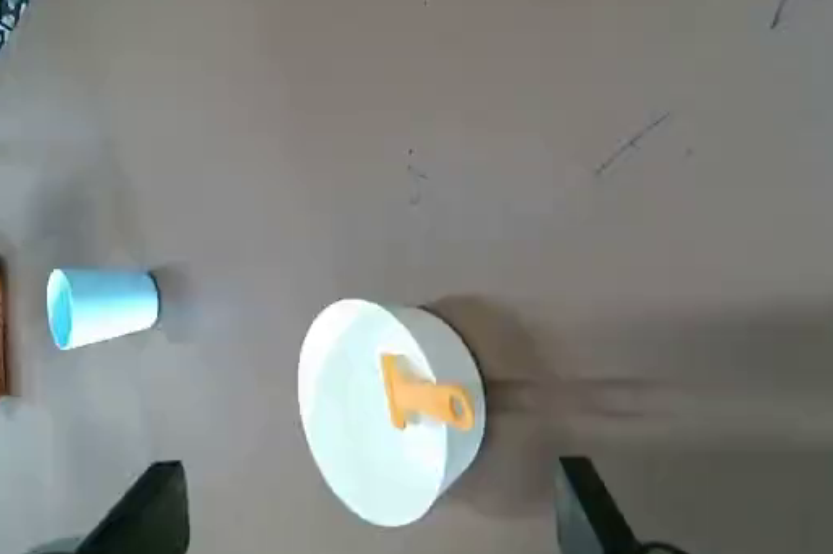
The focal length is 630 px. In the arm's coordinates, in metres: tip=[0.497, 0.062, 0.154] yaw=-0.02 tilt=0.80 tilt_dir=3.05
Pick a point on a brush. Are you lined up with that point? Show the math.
Brush: pixel (423, 396)
Going straight down, the gripper lands at: (654, 353)
Offset right in the image ≈ -0.094 m
Offset up in the image ≈ -0.029 m
Image right, in the arm's axes = (cos(yaw), sin(yaw)) = (cos(-0.02), sin(-0.02)) = (1.000, -0.020)
Image up, in the arm's axes = (-sin(yaw), cos(yaw)) = (0.020, 1.000)
Move = offset right · image right + offset up · image up = -0.094 · (1.000, -0.020) + (-0.029) · (0.020, 1.000) = (-0.095, -0.027) m
Goal = tip + move = (0.497, 0.062) + (-0.095, -0.027) = (0.402, 0.035) m
Distance to move = √((-0.095)² + (-0.027)²) = 0.099 m
Lined up (within 0.02 m)? 0.099 ≥ 0.02, so no
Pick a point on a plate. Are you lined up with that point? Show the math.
Plate: pixel (362, 418)
Going straight down, the gripper lands at: (654, 353)
Offset right in the image ≈ -0.164 m
Offset up in the image ≈ -0.061 m
Image right, in the arm's axes = (cos(yaw), sin(yaw)) = (cos(-0.02), sin(-0.02)) = (1.000, -0.020)
Image up, in the arm's axes = (-sin(yaw), cos(yaw)) = (0.020, 1.000)
Move = offset right · image right + offset up · image up = -0.164 · (1.000, -0.020) + (-0.061) · (0.020, 1.000) = (-0.165, -0.058) m
Goal = tip + move = (0.497, 0.062) + (-0.165, -0.058) = (0.332, 0.004) m
Distance to move = √((-0.165)² + (-0.058)²) = 0.175 m
Lined up (within 0.02 m)? 0.175 ≥ 0.02, so no
